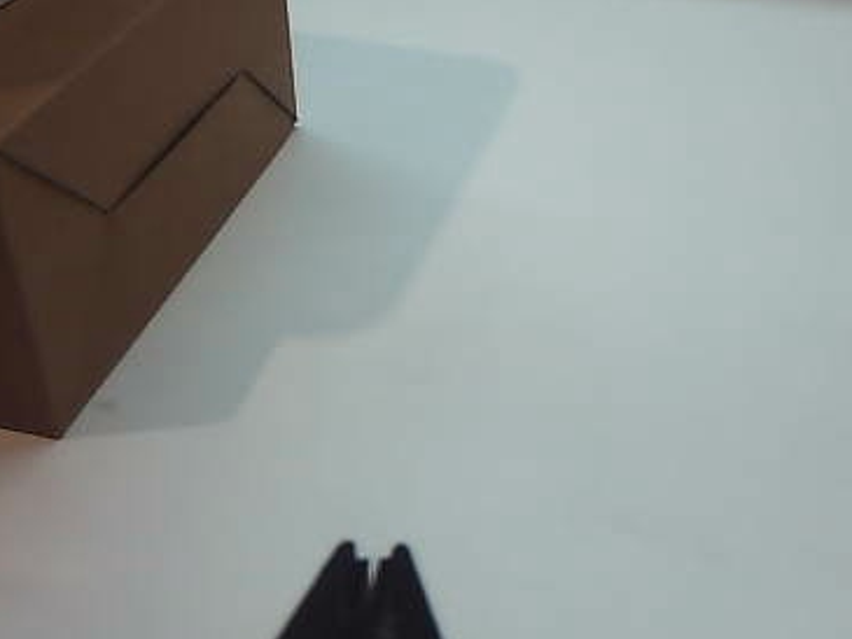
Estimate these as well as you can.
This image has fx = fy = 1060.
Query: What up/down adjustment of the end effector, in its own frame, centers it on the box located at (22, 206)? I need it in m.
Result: It's 0.056 meters down in the gripper's frame.
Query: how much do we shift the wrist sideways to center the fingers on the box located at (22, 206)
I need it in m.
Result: I'd say 0.102 meters left.
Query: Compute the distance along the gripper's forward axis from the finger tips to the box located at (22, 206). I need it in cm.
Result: Approx. 14.7 centimeters.
